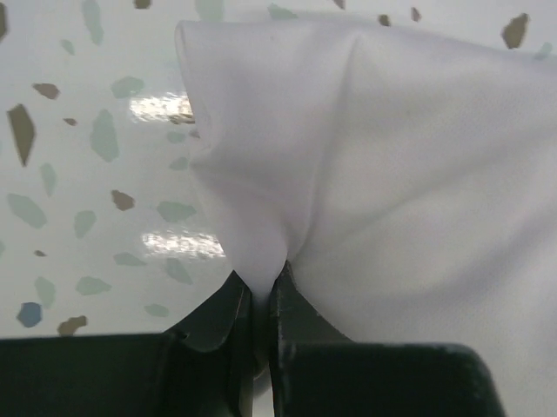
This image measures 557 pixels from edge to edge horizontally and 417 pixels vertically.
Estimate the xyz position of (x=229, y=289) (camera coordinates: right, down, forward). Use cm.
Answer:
(-1.7, 2.5, 10.7)

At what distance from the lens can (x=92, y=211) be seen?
0.16m

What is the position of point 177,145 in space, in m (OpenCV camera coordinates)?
(-0.046, -0.029, 0.147)

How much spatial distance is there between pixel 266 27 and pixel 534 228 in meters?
0.15

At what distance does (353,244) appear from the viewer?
0.16m

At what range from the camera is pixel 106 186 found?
0.502ft

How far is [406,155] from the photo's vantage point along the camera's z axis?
14.7 centimetres

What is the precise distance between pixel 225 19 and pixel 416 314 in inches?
6.12

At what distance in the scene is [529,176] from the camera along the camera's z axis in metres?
0.15

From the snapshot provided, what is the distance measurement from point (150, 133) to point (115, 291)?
7.9 cm

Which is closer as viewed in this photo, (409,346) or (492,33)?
(409,346)

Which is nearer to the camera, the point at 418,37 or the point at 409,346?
the point at 409,346

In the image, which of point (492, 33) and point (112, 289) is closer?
point (492, 33)

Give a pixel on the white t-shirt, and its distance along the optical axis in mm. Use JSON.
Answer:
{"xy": [392, 165], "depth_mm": 149}

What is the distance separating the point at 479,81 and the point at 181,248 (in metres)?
0.15

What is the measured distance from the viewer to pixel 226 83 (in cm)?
13.7

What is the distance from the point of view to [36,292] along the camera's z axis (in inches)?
6.60

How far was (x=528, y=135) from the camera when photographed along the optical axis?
144 millimetres
